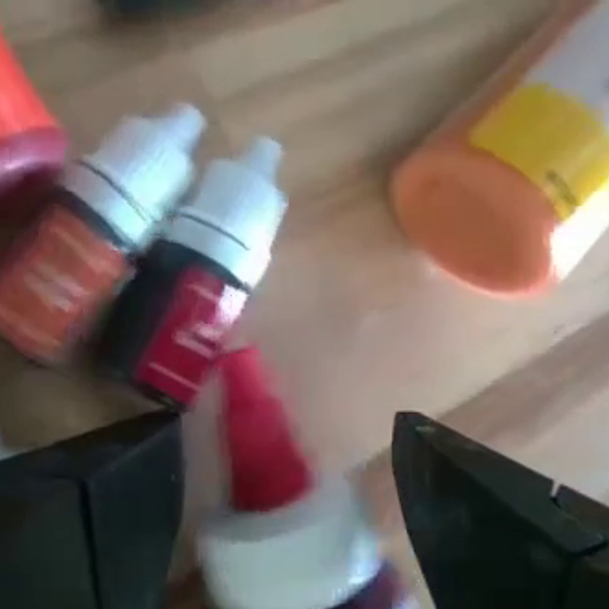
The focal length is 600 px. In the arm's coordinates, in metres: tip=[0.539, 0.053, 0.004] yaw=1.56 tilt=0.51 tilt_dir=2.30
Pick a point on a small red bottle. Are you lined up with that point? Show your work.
Small red bottle: at (267, 506)
Going straight down, the gripper lands at: (286, 428)
Offset right in the picture ≈ -0.013 m
Offset up in the picture ≈ -0.008 m
Picture right, in the arm's axes = (cos(yaw), sin(yaw)) = (cos(1.56), sin(1.56)) = (0.011, 1.000)
Picture up, in the arm's axes = (-sin(yaw), cos(yaw)) = (-1.000, 0.011)
Move = offset right × picture right + offset up × picture up = -0.013 × (0.011, 1.000) + (-0.008) × (-1.000, 0.011) = (0.008, -0.013) m
Goal = tip + move = (0.539, 0.053) + (0.008, -0.013) = (0.547, 0.040) m
Length of the move = √(0.008² + (-0.013)²) = 0.015 m
Lined up (within 0.02 m)? 0.015 < 0.02, so yes
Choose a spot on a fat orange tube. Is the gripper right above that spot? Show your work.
Fat orange tube: at (497, 203)
Going straight down, the gripper lands at: (286, 428)
Offset right in the picture ≈ 0.025 m
Offset up in the picture ≈ 0.039 m
Picture right, in the arm's axes = (cos(yaw), sin(yaw)) = (cos(1.56), sin(1.56)) = (0.011, 1.000)
Picture up, in the arm's axes = (-sin(yaw), cos(yaw)) = (-1.000, 0.011)
Move = offset right × picture right + offset up × picture up = 0.025 × (0.011, 1.000) + 0.039 × (-1.000, 0.011) = (-0.039, 0.025) m
Goal = tip + move = (0.539, 0.053) + (-0.039, 0.025) = (0.500, 0.078) m
Length of the move = √((-0.039)² + 0.025²) = 0.046 m
Lined up (within 0.02 m)? 0.046 ≥ 0.02, so no
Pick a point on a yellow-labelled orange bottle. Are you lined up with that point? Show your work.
Yellow-labelled orange bottle: at (580, 127)
Going straight down, the gripper lands at: (286, 428)
Offset right in the picture ≈ 0.032 m
Offset up in the picture ≈ 0.050 m
Picture right, in the arm's axes = (cos(yaw), sin(yaw)) = (cos(1.56), sin(1.56)) = (0.011, 1.000)
Picture up, in the arm's axes = (-sin(yaw), cos(yaw)) = (-1.000, 0.011)
Move = offset right × picture right + offset up × picture up = 0.032 × (0.011, 1.000) + 0.050 × (-1.000, 0.011) = (-0.050, 0.033) m
Goal = tip + move = (0.539, 0.053) + (-0.050, 0.033) = (0.489, 0.086) m
Length of the move = √((-0.050)² + 0.033²) = 0.060 m
Lined up (within 0.02 m)? 0.060 ≥ 0.02, so no
